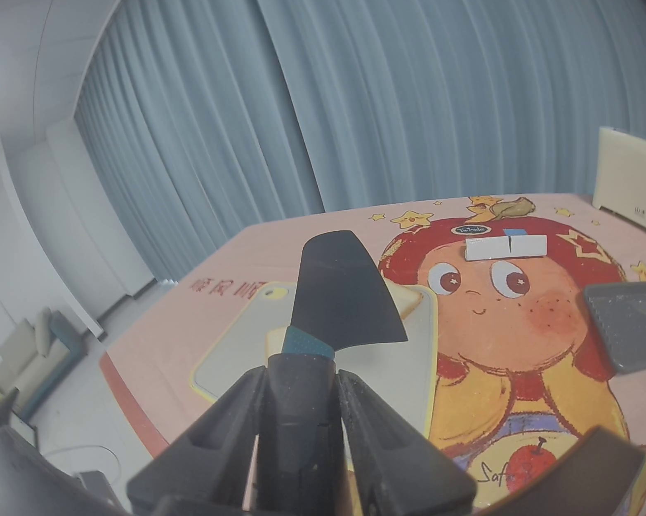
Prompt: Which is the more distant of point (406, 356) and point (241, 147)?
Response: Between point (406, 356) and point (241, 147), the greater distance from the camera belongs to point (241, 147).

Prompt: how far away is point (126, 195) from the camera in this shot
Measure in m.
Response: Point (126, 195) is at a depth of 1.753 m.

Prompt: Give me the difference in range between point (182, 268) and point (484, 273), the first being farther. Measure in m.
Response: The camera's distance to point (182, 268) is greater than its distance to point (484, 273) by 1.838 m.

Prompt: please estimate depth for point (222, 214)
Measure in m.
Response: The camera sees point (222, 214) at a depth of 1.421 m.

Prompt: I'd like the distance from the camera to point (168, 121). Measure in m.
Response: The camera's distance to point (168, 121) comes out to 1.097 m.

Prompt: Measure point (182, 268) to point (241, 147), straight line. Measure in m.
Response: Point (182, 268) and point (241, 147) are 1.658 m apart.

